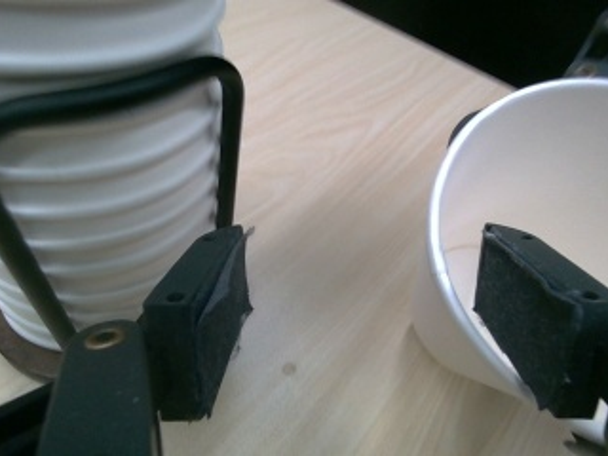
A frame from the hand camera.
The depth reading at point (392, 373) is 19.1cm.
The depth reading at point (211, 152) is 13.1cm.
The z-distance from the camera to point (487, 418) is 18.3cm.
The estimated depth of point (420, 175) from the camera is 29.8cm.
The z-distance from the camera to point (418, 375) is 19.3cm.
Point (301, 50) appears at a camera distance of 40.2cm.
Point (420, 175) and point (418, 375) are 15.4cm apart.
